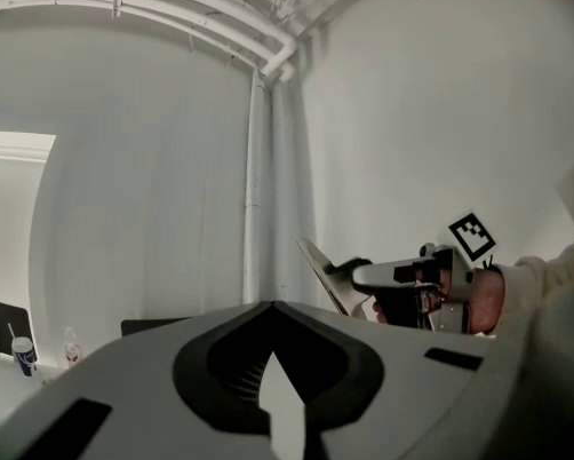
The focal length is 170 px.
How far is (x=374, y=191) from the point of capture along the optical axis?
3.227 ft

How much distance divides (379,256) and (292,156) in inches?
37.73

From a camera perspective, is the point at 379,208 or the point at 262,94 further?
the point at 262,94

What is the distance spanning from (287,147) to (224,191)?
0.654 m

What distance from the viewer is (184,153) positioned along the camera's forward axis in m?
0.810

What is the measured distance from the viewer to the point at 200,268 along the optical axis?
82.0 cm

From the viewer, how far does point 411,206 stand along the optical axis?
84.4cm

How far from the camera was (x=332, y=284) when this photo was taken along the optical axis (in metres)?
0.227

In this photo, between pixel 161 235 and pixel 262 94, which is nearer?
pixel 161 235

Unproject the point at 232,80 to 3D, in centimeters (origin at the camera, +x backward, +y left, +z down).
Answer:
(-107.1, 41.4, -120.4)

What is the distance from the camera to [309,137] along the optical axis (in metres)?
1.331

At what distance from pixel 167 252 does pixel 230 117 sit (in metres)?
0.978

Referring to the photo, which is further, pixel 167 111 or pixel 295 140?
pixel 295 140

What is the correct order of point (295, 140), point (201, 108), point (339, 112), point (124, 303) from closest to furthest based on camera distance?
point (124, 303) < point (201, 108) < point (339, 112) < point (295, 140)

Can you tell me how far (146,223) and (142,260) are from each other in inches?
6.85

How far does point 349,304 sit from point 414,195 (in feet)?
3.010

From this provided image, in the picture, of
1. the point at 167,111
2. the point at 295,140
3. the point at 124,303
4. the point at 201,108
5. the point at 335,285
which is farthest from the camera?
the point at 295,140

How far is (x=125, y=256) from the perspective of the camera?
0.579 m

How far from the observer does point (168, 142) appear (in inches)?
29.49

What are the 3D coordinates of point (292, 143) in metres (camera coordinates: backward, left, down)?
(-1.334, -0.051, -0.714)

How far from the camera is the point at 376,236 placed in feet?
3.141

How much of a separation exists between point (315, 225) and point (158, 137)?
3.701ft

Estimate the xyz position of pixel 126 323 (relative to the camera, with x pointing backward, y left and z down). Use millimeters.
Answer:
(-467, 618, 378)
